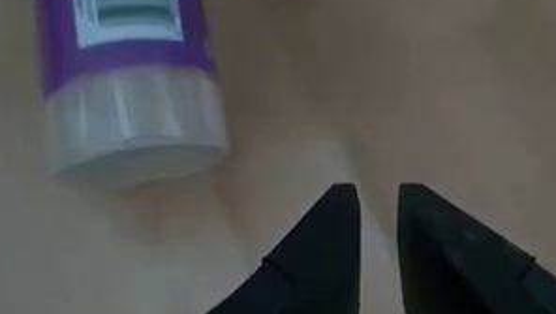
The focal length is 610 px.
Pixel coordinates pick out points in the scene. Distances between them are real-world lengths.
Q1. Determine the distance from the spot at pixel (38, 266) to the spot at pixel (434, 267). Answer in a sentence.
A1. The distance separating the spot at pixel (38, 266) and the spot at pixel (434, 267) is roughly 15 cm.

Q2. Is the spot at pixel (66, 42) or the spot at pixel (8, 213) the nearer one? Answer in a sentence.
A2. The nearer to the camera, of the spot at pixel (66, 42) and the spot at pixel (8, 213), is the spot at pixel (66, 42).

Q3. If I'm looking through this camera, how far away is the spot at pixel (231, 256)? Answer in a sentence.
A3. From the viewpoint of this photo, the spot at pixel (231, 256) is 20 cm away.

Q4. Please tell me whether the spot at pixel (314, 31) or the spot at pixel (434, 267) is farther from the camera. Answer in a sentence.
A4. Out of the spot at pixel (314, 31) and the spot at pixel (434, 267), the one further from the camera is the spot at pixel (314, 31).

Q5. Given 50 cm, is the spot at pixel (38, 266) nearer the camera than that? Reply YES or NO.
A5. YES

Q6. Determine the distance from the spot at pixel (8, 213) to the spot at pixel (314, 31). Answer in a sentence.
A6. Going straight from the spot at pixel (8, 213) to the spot at pixel (314, 31) covers 12 cm.

